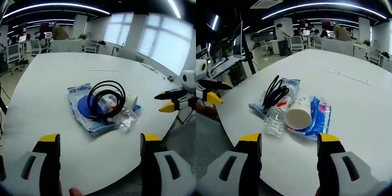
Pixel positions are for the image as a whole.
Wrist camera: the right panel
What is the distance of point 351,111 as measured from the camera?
0.817 feet

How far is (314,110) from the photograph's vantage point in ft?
0.798

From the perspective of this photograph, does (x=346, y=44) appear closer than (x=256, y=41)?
Yes

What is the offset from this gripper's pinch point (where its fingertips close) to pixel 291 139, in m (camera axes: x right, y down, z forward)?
(-0.005, 0.058, 0.082)

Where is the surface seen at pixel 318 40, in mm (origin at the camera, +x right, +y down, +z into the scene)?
(779, -1742, 2126)

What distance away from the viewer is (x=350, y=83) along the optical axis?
1.208ft

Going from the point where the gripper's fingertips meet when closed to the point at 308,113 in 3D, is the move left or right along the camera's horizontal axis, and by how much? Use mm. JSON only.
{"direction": "right", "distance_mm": 33}

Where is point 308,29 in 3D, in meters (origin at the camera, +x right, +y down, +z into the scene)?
(0.660, -2.714, 2.587)

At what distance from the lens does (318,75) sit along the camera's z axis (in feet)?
1.462

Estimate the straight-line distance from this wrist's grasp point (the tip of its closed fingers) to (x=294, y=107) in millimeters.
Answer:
76

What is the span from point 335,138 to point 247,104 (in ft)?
1.128

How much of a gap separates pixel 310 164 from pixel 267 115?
7.11 inches

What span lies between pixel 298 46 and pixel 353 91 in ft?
9.396

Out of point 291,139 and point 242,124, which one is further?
point 242,124

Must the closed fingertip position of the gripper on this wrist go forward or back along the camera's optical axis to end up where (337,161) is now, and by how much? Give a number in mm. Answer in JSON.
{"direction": "back", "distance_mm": 84}

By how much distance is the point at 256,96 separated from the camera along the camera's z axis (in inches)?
14.10

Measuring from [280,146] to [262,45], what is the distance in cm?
486.0

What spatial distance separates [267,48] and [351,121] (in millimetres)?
4747

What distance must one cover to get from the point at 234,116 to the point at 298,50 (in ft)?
9.994

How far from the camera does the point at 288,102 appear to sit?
244 millimetres

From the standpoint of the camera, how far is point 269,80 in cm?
45.7

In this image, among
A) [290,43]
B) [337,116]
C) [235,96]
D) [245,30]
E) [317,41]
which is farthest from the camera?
[245,30]

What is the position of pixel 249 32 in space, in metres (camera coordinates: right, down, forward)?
(-2.575, -3.924, 3.504)

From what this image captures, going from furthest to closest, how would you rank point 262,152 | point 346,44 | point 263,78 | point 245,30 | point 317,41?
point 245,30, point 317,41, point 346,44, point 263,78, point 262,152

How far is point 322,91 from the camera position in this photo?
34.1 centimetres

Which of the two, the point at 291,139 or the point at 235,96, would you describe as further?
the point at 235,96

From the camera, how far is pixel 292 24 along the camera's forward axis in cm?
390.5
